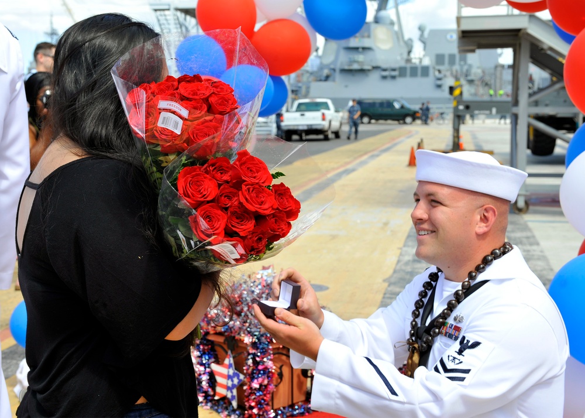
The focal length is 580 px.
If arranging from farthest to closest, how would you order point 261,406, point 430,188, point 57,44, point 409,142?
point 409,142, point 261,406, point 430,188, point 57,44

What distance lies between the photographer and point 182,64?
1.87m

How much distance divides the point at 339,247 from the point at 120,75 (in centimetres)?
620

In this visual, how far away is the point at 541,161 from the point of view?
16484mm

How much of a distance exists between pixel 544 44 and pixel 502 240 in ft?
24.8

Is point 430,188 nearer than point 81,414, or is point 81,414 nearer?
point 81,414

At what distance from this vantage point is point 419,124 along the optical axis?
4566 centimetres

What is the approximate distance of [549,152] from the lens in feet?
53.7

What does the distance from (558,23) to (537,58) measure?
7.43 m

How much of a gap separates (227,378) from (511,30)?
7.70m

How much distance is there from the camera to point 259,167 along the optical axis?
153 cm

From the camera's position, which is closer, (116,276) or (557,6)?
(116,276)

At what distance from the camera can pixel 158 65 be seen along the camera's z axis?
169 cm

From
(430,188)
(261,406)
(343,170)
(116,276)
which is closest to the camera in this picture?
(116,276)

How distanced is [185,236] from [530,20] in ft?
28.0

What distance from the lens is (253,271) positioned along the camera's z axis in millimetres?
3000

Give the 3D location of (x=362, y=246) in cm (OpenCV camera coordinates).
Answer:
(93, 49, 769)

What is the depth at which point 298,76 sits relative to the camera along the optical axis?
50125 mm

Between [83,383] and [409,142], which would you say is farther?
[409,142]

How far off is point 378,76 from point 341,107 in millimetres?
4518

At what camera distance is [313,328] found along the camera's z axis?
1.91 metres

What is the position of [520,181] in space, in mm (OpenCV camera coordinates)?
(806, -98, 2047)

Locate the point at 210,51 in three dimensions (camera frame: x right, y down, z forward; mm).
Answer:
(-271, -523, 1926)
